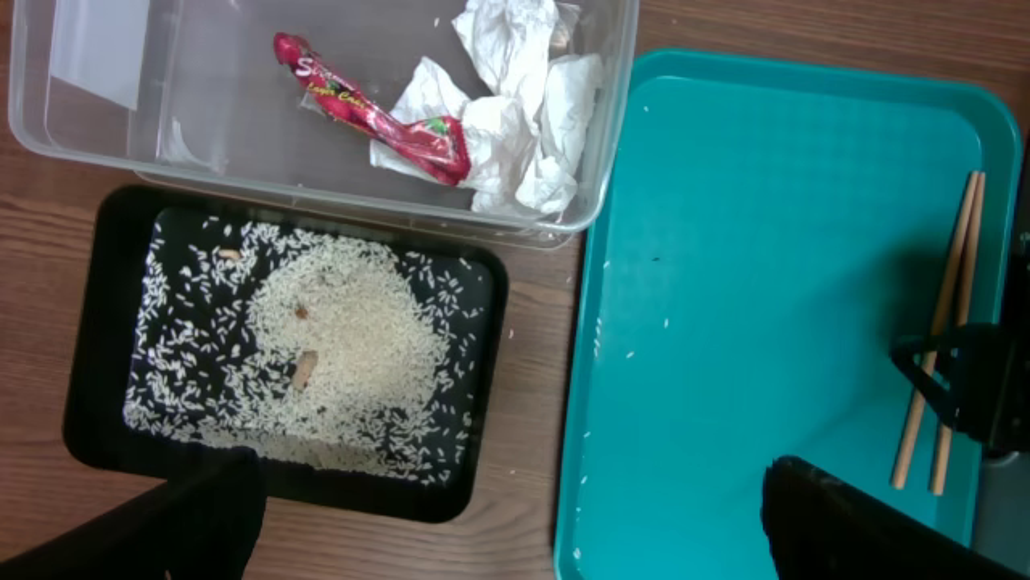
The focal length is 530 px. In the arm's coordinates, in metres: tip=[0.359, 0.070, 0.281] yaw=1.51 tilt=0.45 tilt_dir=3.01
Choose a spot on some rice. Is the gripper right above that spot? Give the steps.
Rice: pixel (337, 348)
Spot straight below the gripper: (501, 336)
Gap right in the image ~ -0.118 m
Gap up in the image ~ -0.010 m
Image right, in the arm's axes = (cos(yaw), sin(yaw)) = (cos(1.51), sin(1.51)) = (0.061, 0.998)
Image up, in the arm's axes = (-sin(yaw), cos(yaw)) = (-0.998, 0.061)
Move = gap right * image right + gap up * image up = -0.118 * (0.061, 0.998) + (-0.010) * (-0.998, 0.061) = (0.003, -0.118) m
Target = tip + move = (0.359, 0.070) + (0.003, -0.118) = (0.362, -0.048) m
Length of the move = sqrt(0.003**2 + (-0.118)**2) = 0.118 m
Lined up (within 0.02 m)? 0.118 >= 0.02, so no
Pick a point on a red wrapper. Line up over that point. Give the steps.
Red wrapper: pixel (379, 120)
Spot straight below the gripper: (501, 336)
Gap right in the image ~ -0.080 m
Gap up in the image ~ 0.140 m
Image right, in the arm's axes = (cos(yaw), sin(yaw)) = (cos(1.51), sin(1.51)) = (0.061, 0.998)
Image up, in the arm's axes = (-sin(yaw), cos(yaw)) = (-0.998, 0.061)
Move = gap right * image right + gap up * image up = -0.080 * (0.061, 0.998) + 0.140 * (-0.998, 0.061) = (-0.145, -0.071) m
Target = tip + move = (0.359, 0.070) + (-0.145, -0.071) = (0.214, -0.001) m
Length of the move = sqrt((-0.145)**2 + (-0.071)**2) = 0.161 m
Already lined up (within 0.02 m)? 0.161 >= 0.02, so no
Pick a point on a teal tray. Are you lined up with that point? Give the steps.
Teal tray: pixel (757, 290)
Spot straight below the gripper: (501, 336)
Gap right in the image ~ 0.188 m
Gap up in the image ~ 0.035 m
Image right, in the arm's axes = (cos(yaw), sin(yaw)) = (cos(1.51), sin(1.51)) = (0.061, 0.998)
Image up, in the arm's axes = (-sin(yaw), cos(yaw)) = (-0.998, 0.061)
Move = gap right * image right + gap up * image up = 0.188 * (0.061, 0.998) + 0.035 * (-0.998, 0.061) = (-0.023, 0.190) m
Target = tip + move = (0.359, 0.070) + (-0.023, 0.190) = (0.336, 0.260) m
Length of the move = sqrt((-0.023)**2 + 0.190**2) = 0.191 m
Lined up (within 0.02 m)? 0.191 >= 0.02, so no
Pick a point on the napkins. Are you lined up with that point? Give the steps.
Napkins: pixel (515, 111)
Spot straight below the gripper: (501, 336)
Gap right in the image ~ 0.007 m
Gap up in the image ~ 0.147 m
Image right, in the arm's axes = (cos(yaw), sin(yaw)) = (cos(1.51), sin(1.51)) = (0.061, 0.998)
Image up, in the arm's axes = (-sin(yaw), cos(yaw)) = (-0.998, 0.061)
Move = gap right * image right + gap up * image up = 0.007 * (0.061, 0.998) + 0.147 * (-0.998, 0.061) = (-0.146, 0.016) m
Target = tip + move = (0.359, 0.070) + (-0.146, 0.016) = (0.213, 0.086) m
Length of the move = sqrt((-0.146)**2 + 0.016**2) = 0.147 m
Lined up (within 0.02 m)? 0.147 >= 0.02, so no
